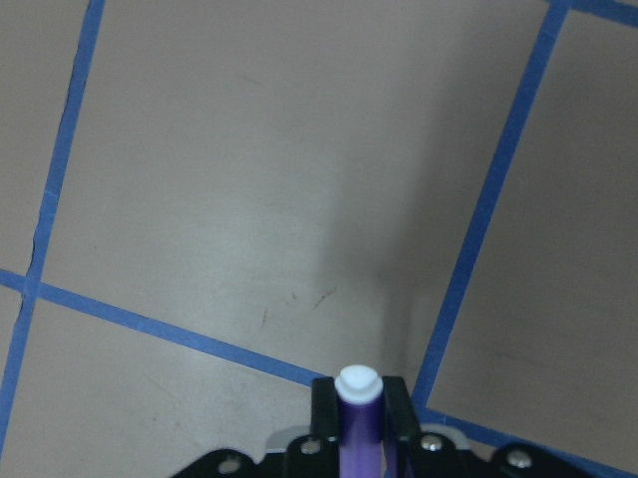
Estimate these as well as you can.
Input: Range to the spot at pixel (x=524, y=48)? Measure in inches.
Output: 9.5 inches
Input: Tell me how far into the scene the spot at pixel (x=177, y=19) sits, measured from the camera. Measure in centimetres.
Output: 25.4 centimetres
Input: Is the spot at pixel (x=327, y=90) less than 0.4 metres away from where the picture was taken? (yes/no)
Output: yes
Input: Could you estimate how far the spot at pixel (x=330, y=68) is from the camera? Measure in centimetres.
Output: 25.1 centimetres
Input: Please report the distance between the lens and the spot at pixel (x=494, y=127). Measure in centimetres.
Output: 24.8 centimetres
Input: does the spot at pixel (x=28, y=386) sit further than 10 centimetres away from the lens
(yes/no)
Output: yes
